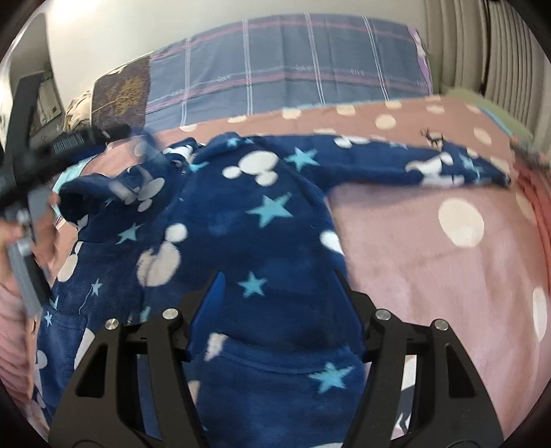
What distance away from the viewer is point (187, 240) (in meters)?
0.221

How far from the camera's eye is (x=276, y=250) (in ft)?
0.665

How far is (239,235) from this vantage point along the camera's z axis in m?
0.224

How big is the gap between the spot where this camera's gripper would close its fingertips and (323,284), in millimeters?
57

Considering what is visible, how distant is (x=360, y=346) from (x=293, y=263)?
125mm

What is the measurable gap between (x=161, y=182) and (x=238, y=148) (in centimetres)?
15.0

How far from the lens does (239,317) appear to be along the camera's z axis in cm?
15.9

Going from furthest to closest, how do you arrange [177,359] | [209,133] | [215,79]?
[215,79], [209,133], [177,359]

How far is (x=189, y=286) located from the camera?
0.593 ft

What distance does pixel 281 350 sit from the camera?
13.3 cm

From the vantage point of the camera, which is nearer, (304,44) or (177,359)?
(177,359)

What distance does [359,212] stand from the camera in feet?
0.758

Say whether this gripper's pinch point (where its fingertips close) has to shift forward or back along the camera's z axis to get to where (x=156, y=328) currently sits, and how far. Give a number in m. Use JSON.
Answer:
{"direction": "back", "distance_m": 0.066}

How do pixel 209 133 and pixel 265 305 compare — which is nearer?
pixel 265 305

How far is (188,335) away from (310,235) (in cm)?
15.6

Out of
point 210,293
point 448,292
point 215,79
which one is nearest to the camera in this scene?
point 210,293

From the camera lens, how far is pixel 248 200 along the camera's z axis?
0.867 feet

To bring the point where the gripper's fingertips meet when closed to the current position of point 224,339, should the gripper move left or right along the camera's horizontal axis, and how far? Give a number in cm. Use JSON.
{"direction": "left", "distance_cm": 4.2}

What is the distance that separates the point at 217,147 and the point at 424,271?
0.356m

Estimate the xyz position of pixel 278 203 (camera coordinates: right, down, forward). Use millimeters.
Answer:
(2, -18, 247)

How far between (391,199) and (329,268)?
134 millimetres

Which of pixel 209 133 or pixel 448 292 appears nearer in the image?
pixel 448 292

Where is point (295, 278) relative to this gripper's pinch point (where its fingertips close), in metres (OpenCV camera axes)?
(0.016, 0.014, 0.049)

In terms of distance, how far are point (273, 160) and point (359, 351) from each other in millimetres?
283

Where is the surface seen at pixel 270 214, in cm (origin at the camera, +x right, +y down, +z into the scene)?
(-0.7, -0.5, 23.8)

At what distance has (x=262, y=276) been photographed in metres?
0.186

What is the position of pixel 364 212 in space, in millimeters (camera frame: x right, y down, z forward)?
(101, -7, 230)
